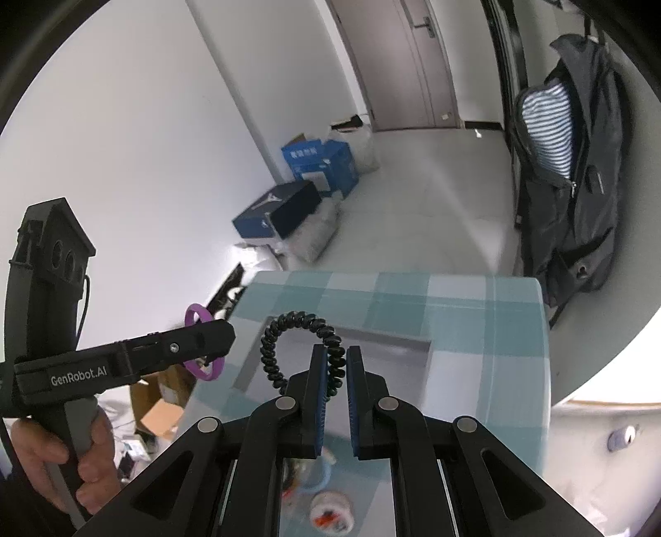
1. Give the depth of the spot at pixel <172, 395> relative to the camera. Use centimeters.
about 62.2 centimeters
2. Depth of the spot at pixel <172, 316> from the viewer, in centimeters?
about 88.3 centimeters
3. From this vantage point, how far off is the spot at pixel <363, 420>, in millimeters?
about 75 millimeters
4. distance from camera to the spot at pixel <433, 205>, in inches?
about 43.5 inches
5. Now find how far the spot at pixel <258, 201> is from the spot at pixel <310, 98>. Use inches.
about 36.7 inches
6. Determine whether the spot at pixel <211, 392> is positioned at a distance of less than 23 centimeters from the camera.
no
